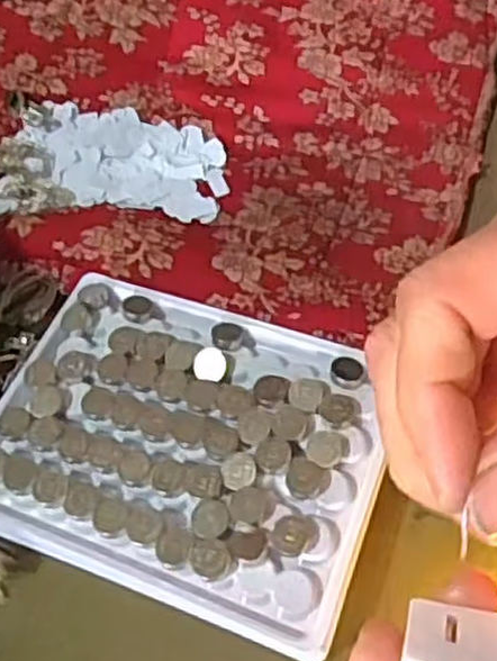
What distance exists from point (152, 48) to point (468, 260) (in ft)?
0.85

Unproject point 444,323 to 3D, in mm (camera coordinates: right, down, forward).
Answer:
(42, -2, 173)

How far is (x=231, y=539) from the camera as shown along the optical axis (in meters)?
0.25

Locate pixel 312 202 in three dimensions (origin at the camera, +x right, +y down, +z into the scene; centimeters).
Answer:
(2.7, -5.5, 34.4)

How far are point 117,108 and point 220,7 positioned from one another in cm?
7.2

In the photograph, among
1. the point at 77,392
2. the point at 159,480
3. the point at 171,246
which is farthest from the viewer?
the point at 171,246

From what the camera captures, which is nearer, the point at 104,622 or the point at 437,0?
the point at 104,622

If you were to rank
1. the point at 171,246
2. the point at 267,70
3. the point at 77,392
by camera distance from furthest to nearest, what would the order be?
the point at 267,70 > the point at 171,246 > the point at 77,392

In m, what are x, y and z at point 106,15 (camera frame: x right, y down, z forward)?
(-0.070, -0.155, 0.383)

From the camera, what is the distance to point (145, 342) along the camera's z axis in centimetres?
29.3

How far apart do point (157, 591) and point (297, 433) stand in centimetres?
6.3

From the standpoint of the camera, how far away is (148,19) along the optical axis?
0.38m

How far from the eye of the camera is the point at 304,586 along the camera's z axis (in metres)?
0.25

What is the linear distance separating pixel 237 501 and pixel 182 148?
174mm

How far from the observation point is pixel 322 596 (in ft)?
0.81

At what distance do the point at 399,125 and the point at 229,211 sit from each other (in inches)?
3.50

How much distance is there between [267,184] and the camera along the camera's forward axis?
351 millimetres

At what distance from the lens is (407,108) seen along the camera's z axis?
36.2 centimetres

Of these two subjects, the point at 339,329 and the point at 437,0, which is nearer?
the point at 339,329

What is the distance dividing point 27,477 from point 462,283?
0.17 metres

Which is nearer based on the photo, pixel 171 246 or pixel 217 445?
pixel 217 445

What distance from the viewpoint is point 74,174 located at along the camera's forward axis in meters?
0.36

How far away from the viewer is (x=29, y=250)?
34.2cm
